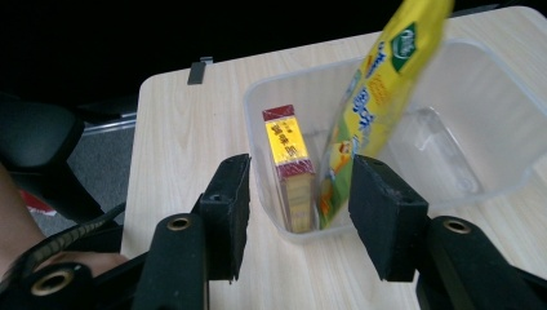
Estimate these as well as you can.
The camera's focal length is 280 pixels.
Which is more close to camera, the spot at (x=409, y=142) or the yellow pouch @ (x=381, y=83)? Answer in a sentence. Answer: For the spot at (x=409, y=142) versus the yellow pouch @ (x=381, y=83), closer to the camera is the yellow pouch @ (x=381, y=83).
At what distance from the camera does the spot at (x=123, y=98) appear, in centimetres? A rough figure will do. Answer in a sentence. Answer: The spot at (x=123, y=98) sits 117 cm from the camera.
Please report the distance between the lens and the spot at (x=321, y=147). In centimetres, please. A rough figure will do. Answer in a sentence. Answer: The spot at (x=321, y=147) lies at roughly 33 cm from the camera.
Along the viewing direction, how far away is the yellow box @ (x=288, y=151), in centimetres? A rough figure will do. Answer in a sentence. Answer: The z-distance from the camera to the yellow box @ (x=288, y=151) is 18 cm.
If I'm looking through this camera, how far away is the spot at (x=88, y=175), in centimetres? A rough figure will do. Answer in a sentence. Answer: In camera coordinates, the spot at (x=88, y=175) has a depth of 114 cm.
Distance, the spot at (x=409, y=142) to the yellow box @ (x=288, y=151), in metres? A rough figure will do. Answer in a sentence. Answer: The yellow box @ (x=288, y=151) lies at a distance from the spot at (x=409, y=142) of about 0.20 m.
